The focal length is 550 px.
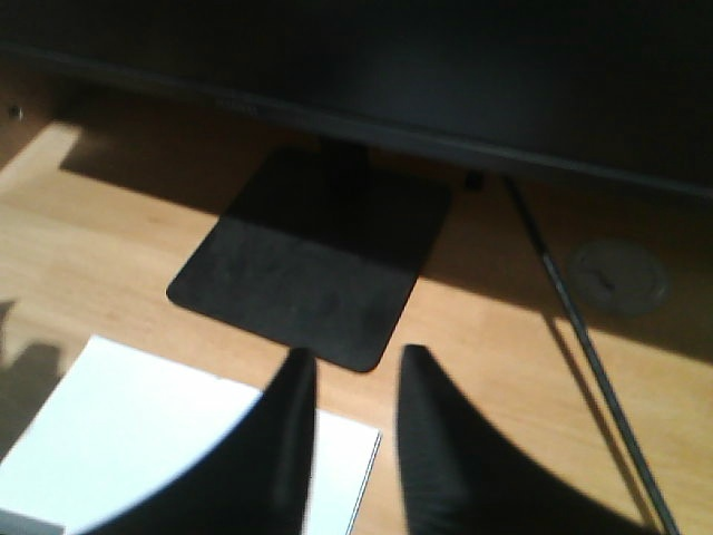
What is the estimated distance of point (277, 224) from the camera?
456 mm

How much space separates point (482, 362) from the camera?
369 mm

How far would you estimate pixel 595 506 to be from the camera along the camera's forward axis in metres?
0.064

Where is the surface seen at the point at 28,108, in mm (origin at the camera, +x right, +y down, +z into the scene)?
(-333, -140, 555)

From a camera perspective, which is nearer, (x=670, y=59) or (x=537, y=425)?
(x=670, y=59)

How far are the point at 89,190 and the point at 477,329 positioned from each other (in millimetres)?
378

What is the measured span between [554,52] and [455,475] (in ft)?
0.581

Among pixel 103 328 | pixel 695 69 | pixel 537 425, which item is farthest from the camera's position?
pixel 103 328

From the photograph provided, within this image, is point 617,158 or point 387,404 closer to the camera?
point 617,158

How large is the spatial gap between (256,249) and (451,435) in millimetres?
364

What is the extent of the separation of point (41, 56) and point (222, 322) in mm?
209

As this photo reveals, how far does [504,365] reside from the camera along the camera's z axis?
368 millimetres

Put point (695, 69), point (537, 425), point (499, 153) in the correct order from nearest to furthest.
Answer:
point (695, 69)
point (499, 153)
point (537, 425)

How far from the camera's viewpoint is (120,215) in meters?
0.491

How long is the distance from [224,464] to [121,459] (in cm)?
31.0

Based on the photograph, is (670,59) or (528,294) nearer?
(670,59)

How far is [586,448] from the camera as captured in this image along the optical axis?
331mm

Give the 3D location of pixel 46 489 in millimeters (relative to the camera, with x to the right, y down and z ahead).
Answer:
(-192, 149, 337)

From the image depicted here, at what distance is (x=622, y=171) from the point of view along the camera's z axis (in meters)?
0.233

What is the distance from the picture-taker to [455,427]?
0.093 m

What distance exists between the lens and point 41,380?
1.272ft

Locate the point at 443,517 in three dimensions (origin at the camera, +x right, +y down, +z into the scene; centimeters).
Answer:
(1.2, 3.9, 7.9)

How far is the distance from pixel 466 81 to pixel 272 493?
20.1 centimetres
